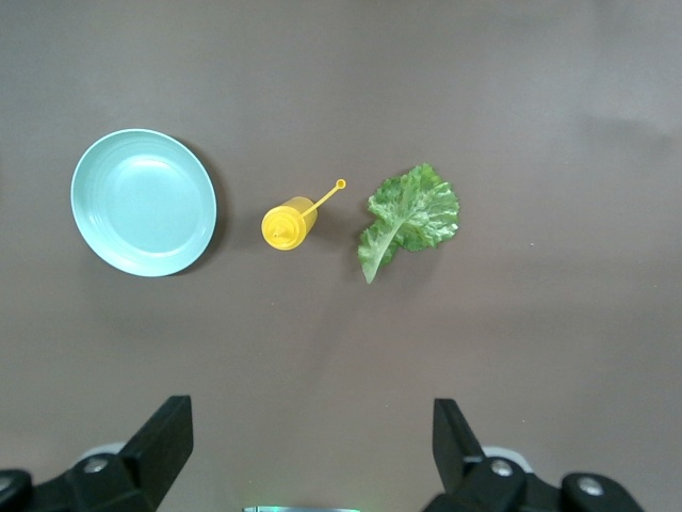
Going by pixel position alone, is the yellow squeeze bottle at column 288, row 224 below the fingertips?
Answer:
no
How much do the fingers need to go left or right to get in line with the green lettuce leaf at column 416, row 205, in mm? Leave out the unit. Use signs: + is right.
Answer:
112
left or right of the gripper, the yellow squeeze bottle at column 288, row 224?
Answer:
left
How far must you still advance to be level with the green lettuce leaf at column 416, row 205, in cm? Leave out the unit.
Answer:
40.5
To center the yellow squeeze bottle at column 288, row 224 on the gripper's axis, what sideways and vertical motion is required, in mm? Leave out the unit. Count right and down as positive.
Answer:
-44, -63
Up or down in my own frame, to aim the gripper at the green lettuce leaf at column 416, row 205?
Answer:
up
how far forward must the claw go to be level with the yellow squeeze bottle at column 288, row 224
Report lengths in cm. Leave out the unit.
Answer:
27.4
